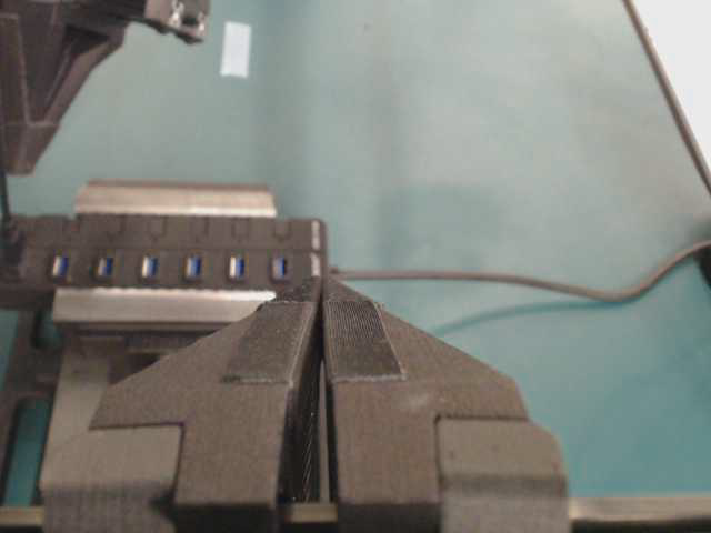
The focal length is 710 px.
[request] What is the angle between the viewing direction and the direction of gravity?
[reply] ~35 degrees
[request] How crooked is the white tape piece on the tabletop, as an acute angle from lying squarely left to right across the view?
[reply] ~85 degrees
